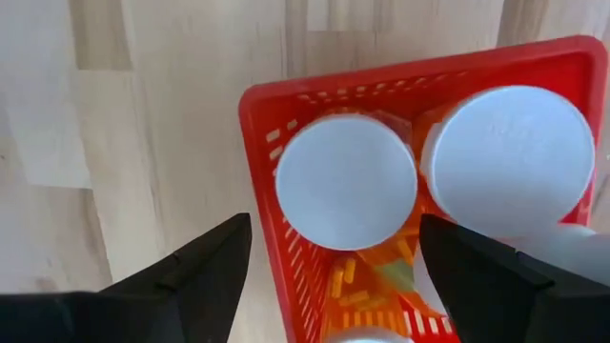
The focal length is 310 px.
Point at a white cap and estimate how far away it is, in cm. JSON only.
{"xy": [346, 177], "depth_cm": 9.6}
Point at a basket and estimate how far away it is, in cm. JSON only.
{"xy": [558, 65], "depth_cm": 9.5}
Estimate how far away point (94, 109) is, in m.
0.17
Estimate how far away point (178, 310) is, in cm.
5.8
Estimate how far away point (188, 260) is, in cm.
7.0
